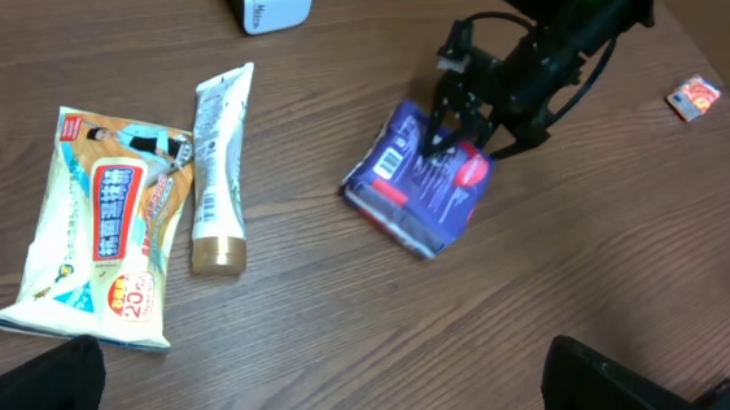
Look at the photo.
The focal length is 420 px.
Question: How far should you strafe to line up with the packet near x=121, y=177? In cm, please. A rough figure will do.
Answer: Left by 17 centimetres

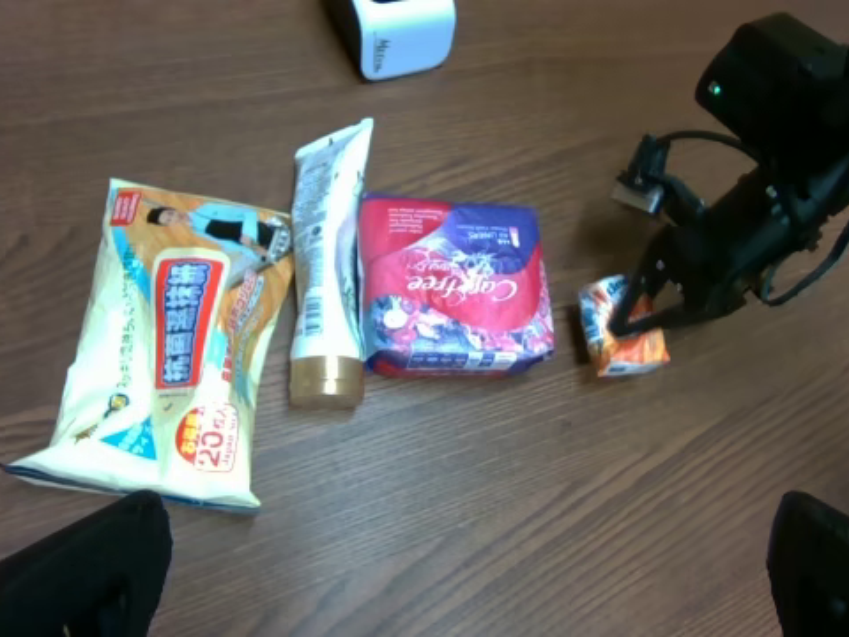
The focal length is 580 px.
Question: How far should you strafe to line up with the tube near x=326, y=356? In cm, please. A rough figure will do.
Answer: Left by 8 centimetres

